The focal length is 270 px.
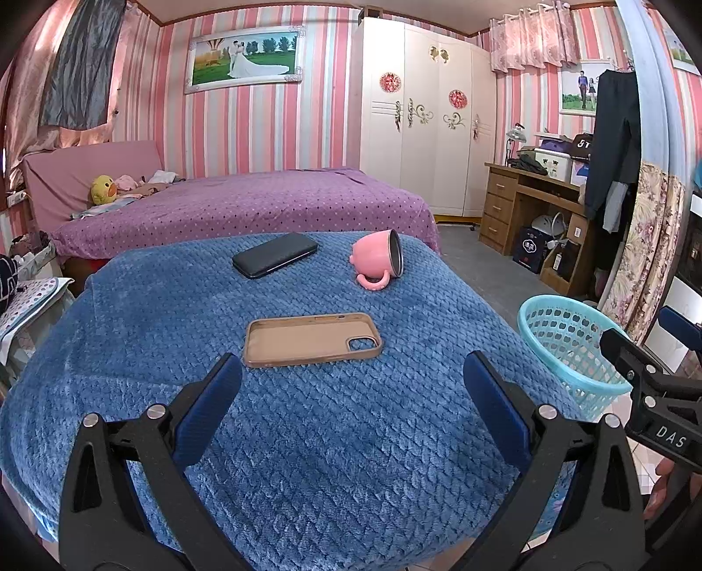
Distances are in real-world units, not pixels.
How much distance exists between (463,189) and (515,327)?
6.477 ft

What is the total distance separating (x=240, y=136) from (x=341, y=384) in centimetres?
304.7

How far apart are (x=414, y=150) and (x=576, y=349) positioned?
2.44m

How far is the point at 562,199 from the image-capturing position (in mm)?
1345

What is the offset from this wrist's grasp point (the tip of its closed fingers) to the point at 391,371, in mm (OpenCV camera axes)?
(41, 59, 133)

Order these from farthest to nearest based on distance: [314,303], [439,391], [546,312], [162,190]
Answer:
[162,190] > [546,312] > [314,303] > [439,391]

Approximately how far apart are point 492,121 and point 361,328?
3163 millimetres

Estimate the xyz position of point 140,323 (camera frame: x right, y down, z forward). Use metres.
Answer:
(-0.294, 0.062, 0.290)

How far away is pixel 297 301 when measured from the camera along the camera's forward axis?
1.242ft

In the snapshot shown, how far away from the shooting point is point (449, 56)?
197.2 cm

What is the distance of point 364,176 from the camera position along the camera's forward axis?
74.34 inches

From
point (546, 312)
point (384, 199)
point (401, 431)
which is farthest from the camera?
point (384, 199)

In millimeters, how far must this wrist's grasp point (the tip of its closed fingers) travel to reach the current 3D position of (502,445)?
84

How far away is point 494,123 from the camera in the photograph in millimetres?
2383

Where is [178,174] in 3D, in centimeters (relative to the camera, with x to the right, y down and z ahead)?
(-197.9, -120.1, 248.5)

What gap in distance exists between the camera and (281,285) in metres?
0.41

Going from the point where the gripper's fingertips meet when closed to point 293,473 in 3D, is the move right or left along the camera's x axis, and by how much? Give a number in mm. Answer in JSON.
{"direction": "left", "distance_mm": 42}

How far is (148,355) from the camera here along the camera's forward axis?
0.802 ft

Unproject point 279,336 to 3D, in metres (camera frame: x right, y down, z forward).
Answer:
(-0.083, 0.066, 0.300)

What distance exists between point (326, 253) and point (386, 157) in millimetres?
2190

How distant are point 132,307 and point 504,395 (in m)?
0.46

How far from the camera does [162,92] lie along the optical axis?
1.95 meters

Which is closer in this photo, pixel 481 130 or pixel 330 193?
pixel 330 193

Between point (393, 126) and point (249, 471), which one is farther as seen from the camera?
point (393, 126)

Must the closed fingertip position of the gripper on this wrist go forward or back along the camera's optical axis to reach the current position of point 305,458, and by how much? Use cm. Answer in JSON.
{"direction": "forward", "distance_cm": 4.2}

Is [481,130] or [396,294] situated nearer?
[396,294]

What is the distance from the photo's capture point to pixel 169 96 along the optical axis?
201.1 centimetres
